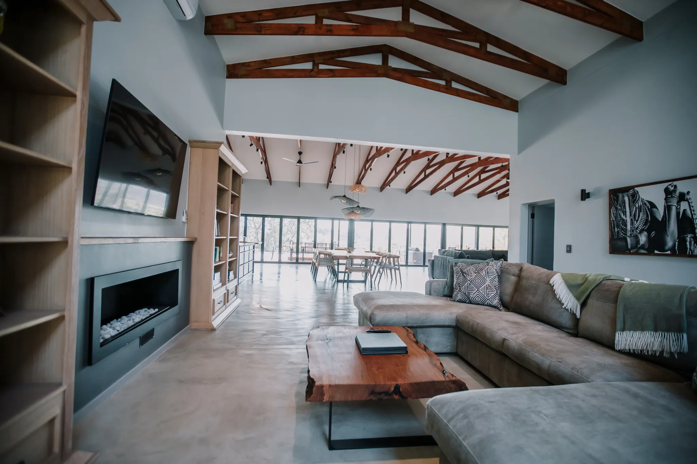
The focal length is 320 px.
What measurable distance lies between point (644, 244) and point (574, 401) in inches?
129

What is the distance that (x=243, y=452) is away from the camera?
5.05 feet

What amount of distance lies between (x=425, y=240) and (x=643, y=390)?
11.7 meters

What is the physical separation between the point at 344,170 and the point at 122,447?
10.2m

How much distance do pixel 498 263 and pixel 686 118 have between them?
2.40m

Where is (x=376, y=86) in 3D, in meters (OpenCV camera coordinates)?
(0.47, -2.40, 5.32)

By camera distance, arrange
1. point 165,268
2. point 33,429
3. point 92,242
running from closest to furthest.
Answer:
point 33,429
point 92,242
point 165,268

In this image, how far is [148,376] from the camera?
7.66ft

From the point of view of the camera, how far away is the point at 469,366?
2.65 meters

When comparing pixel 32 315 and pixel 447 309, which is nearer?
pixel 32 315

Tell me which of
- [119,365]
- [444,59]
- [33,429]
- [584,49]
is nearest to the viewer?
[33,429]

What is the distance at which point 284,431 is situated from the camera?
1.72 metres

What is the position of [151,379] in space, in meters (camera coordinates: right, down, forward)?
(-1.40, 1.05, 2.29)

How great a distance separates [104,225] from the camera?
7.11 ft

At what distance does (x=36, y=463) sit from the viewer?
1280 millimetres

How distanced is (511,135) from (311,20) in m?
3.86

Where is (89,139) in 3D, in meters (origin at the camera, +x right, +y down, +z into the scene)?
(-1.58, -0.57, 1.96)

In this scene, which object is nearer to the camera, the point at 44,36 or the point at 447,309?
the point at 44,36

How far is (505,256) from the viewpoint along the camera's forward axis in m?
6.72

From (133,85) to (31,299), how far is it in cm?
173

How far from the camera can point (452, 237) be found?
43.0 feet

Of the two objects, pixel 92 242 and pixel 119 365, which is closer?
pixel 92 242

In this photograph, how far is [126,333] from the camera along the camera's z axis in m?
2.21
